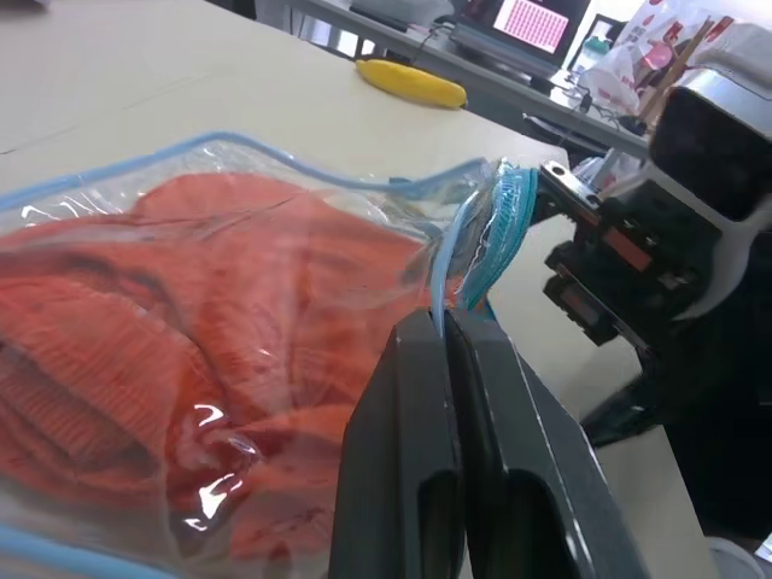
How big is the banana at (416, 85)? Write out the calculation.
True span ≈ 15.3 cm
Edge pixels: (356, 65), (466, 102)
Apparent span = √((466 − 356)² + (102 − 65)²) = 116 px
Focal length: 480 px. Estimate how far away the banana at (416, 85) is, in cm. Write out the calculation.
Distance from the camera = focal length × true span ÷ apparent span = 480 × 15.3 ÷ 116 = 63.3 cm
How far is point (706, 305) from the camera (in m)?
0.165
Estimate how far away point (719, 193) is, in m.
0.153
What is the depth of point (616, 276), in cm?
17.9
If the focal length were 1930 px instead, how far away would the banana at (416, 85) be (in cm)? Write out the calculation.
Distance from the camera = focal length × true span ÷ apparent span = 1930 × 15.3 ÷ 116 = 254.6 cm
